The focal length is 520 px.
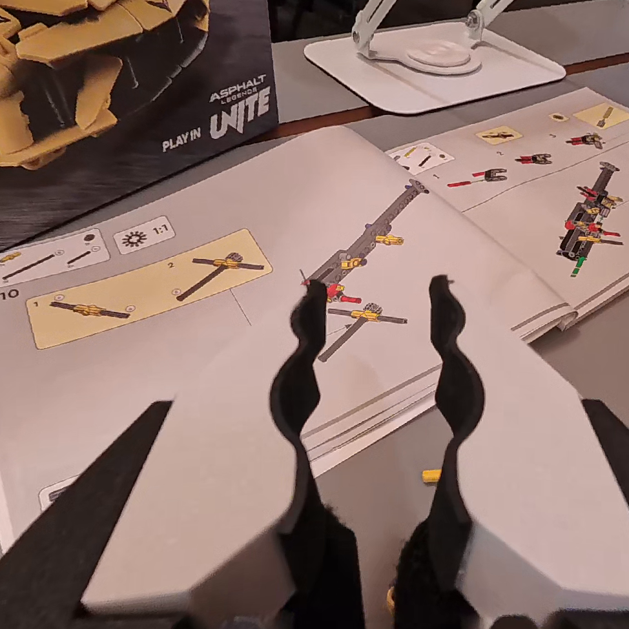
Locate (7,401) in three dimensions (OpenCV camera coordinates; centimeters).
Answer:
(-12.7, 3.9, 23.8)

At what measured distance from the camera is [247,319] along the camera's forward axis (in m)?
0.267

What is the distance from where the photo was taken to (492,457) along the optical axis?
0.257 ft

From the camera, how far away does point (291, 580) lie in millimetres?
70

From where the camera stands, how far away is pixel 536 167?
1.212ft

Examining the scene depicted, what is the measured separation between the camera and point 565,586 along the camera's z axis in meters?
0.058

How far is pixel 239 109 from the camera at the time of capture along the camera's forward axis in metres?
0.378

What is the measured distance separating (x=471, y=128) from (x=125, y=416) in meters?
0.336

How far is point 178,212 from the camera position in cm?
32.3

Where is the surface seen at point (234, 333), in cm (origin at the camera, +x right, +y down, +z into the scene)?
(-3.7, 1.1, 26.1)

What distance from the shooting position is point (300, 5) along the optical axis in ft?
8.041

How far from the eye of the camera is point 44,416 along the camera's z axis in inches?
9.14

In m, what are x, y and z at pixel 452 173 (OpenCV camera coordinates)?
(0.099, -0.097, 0.362)
